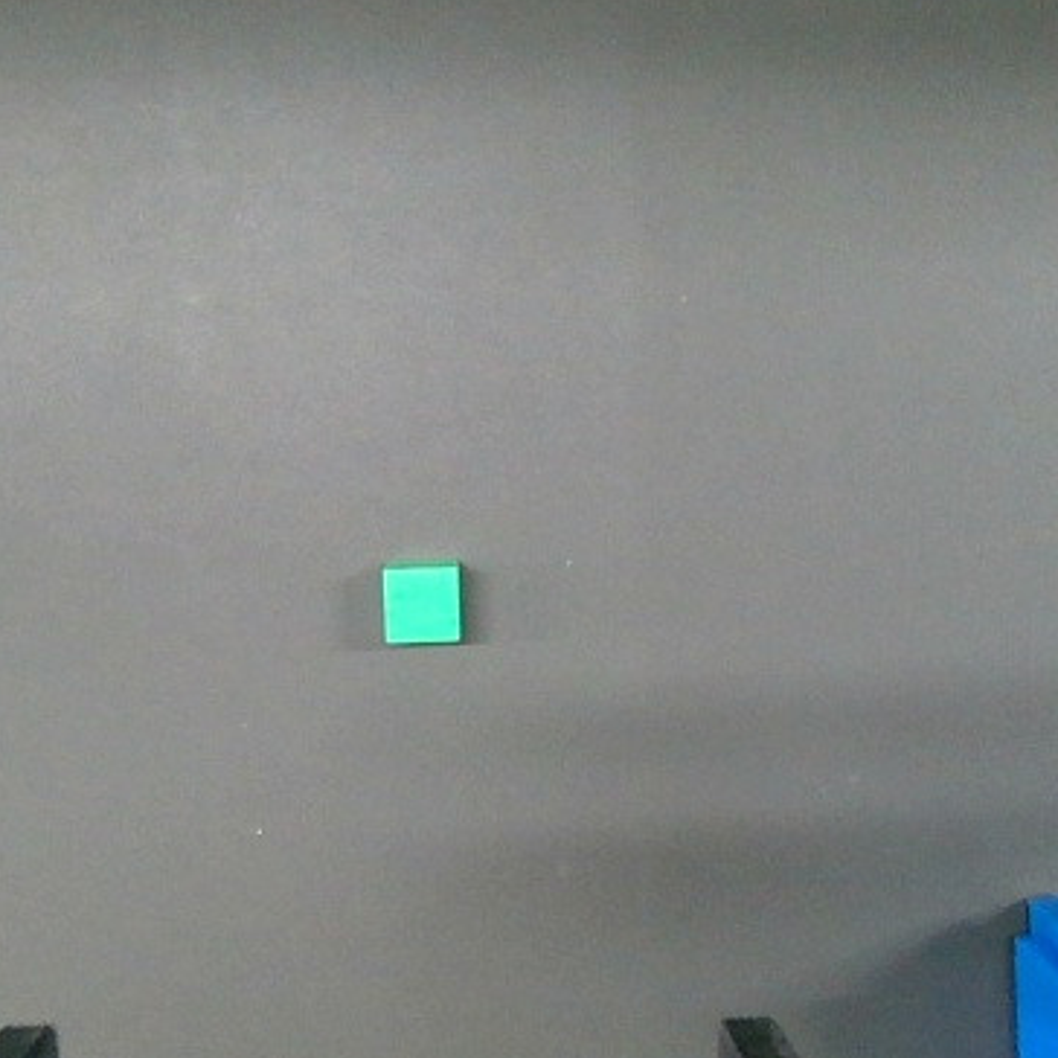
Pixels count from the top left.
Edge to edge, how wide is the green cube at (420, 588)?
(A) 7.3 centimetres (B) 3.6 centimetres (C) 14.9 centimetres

(B) 3.6 centimetres

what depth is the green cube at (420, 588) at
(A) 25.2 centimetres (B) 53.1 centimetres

(B) 53.1 centimetres

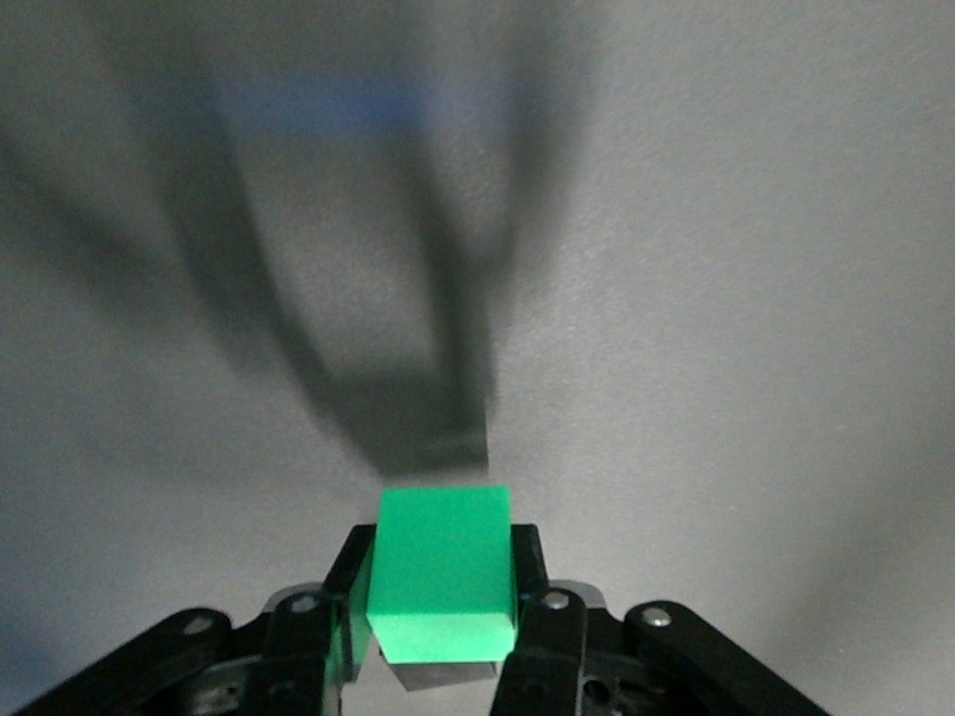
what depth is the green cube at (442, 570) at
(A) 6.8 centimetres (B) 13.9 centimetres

(B) 13.9 centimetres

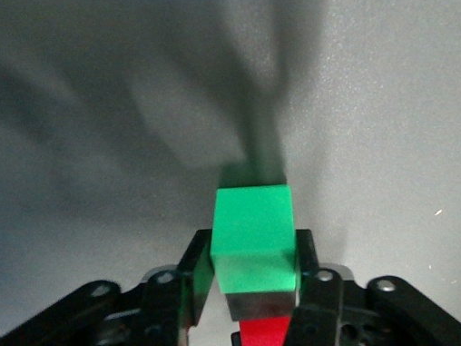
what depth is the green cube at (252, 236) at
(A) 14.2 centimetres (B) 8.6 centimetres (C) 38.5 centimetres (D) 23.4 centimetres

(A) 14.2 centimetres

